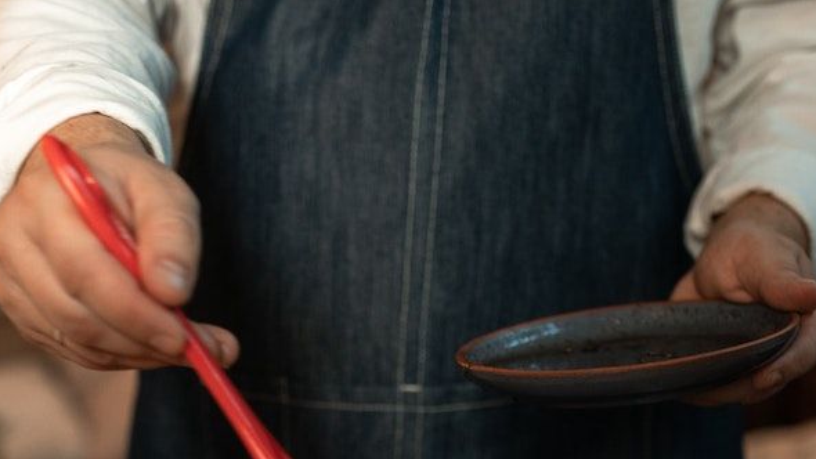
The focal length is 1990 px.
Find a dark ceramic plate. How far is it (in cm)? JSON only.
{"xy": [627, 353], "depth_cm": 104.6}
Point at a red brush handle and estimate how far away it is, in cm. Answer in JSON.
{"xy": [195, 349], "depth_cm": 85.2}
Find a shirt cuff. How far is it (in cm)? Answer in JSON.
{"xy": [43, 114], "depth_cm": 97.8}
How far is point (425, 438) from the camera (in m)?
1.246
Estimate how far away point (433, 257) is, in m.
1.225
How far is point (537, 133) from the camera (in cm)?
122.3
